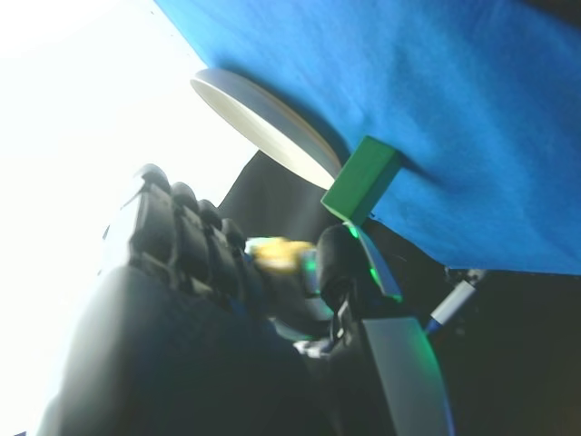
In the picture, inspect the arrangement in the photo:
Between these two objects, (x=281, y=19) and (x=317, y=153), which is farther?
(x=317, y=153)

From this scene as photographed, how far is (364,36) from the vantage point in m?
0.121

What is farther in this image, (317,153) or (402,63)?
(317,153)

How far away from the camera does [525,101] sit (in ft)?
0.323

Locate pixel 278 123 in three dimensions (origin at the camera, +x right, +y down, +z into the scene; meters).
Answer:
(-0.016, -0.102, 0.260)

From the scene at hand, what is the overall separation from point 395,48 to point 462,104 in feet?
0.111

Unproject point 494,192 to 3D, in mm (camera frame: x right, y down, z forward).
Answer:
(107, -30, 168)

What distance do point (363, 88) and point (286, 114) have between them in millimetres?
115

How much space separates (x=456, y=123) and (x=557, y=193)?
5.3cm

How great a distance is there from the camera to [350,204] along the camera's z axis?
21.7cm

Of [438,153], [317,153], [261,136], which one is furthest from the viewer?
[261,136]

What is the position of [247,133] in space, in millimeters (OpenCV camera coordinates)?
(-75, -170, 470)

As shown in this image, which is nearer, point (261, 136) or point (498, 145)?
point (498, 145)

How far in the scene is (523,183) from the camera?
0.141 metres

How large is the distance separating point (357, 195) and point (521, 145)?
10.8 centimetres

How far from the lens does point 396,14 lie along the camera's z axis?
0.100 meters

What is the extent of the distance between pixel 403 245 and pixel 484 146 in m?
0.457

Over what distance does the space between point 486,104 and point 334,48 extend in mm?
73

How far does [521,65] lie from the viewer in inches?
3.47

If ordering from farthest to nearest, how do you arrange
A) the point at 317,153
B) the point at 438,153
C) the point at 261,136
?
1. the point at 261,136
2. the point at 317,153
3. the point at 438,153

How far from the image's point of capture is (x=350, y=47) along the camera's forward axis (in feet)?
0.440

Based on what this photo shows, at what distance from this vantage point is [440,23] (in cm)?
9.2

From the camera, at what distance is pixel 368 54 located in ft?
0.426
